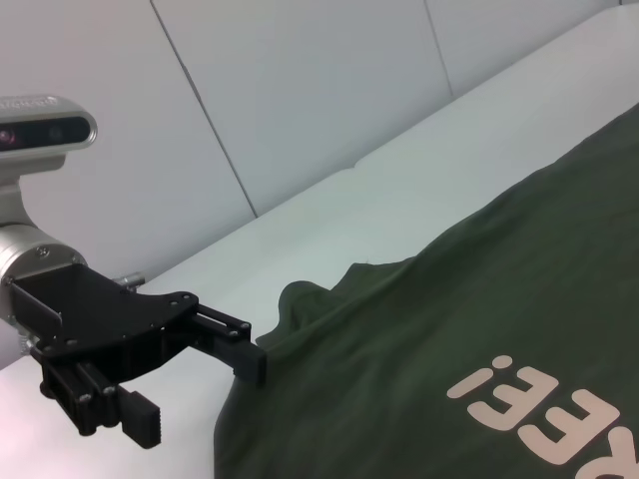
Operator: what is distance of the spot at pixel (54, 455) to the camera
Robot: about 542 mm
Operator: what is distance of the shirt at pixel (479, 299) to the camera
Robot: about 492 mm
Operator: what is distance of the spot at pixel (222, 289) to the camera
Robot: about 717 mm
Operator: what is distance of the spot at pixel (24, 60) to the camera
Robot: about 715 mm
Operator: what is distance of the spot at pixel (50, 52) to the camera
Robot: about 726 mm
Operator: what is distance of the spot at pixel (224, 31) to the camera
Robot: about 816 mm
Operator: Which one is deeper in the image, the spot at pixel (12, 454) or the spot at pixel (114, 60)?
Robot: the spot at pixel (114, 60)
